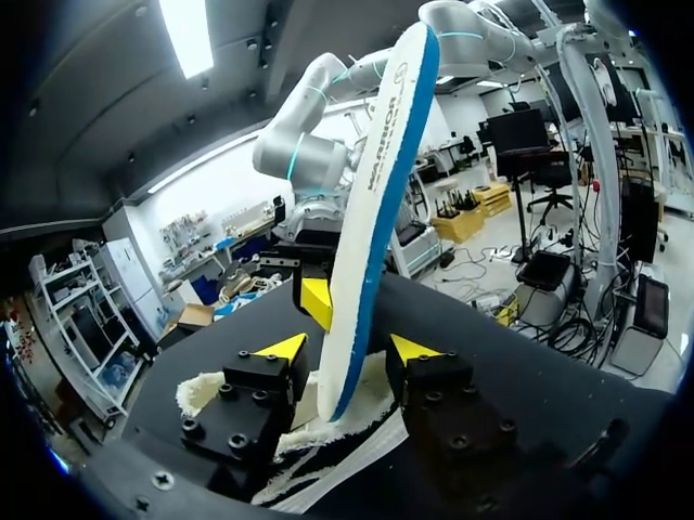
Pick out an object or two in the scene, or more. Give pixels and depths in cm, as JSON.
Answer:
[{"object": "insole", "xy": [380, 184], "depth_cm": 8.7}]

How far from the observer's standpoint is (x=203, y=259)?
363.8cm

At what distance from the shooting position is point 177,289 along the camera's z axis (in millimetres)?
2621

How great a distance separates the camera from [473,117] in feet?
17.092

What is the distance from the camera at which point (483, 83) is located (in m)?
4.256

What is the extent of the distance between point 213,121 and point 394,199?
4849 mm

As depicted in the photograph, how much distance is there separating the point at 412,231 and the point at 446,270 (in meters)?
0.417

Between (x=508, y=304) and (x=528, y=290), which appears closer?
(x=528, y=290)

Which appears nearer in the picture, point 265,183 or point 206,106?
point 206,106

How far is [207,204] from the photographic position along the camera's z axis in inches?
152.64

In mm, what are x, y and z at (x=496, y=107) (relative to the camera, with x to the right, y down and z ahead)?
(4099, -4089, 4440)

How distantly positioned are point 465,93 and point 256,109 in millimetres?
5856

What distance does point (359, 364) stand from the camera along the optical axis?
9.1 cm

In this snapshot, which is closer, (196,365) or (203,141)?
(196,365)

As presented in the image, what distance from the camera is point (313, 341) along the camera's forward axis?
0.314 m

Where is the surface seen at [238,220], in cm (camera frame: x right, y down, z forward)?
(-220.6, -66.6, 414.6)

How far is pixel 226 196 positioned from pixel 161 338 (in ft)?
12.319

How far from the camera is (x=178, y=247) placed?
12.137 ft
